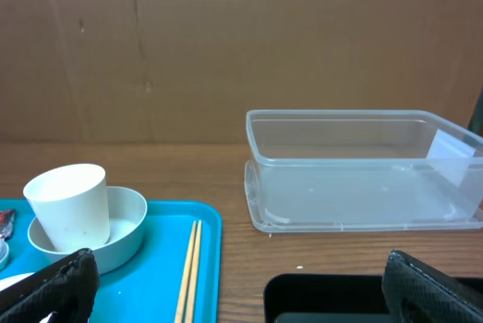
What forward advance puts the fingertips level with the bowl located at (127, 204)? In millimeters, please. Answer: 246 mm
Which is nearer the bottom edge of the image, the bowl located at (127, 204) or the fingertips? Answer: the fingertips
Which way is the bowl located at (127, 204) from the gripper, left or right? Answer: left
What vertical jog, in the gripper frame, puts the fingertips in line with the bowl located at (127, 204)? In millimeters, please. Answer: 142 mm down
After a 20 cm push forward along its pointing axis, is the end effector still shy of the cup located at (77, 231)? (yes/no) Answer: no
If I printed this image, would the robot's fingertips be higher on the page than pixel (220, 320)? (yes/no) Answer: yes
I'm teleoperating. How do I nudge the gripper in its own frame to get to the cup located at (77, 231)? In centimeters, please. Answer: 16.7 cm to the left, 12.6 cm down, 17.1 cm forward
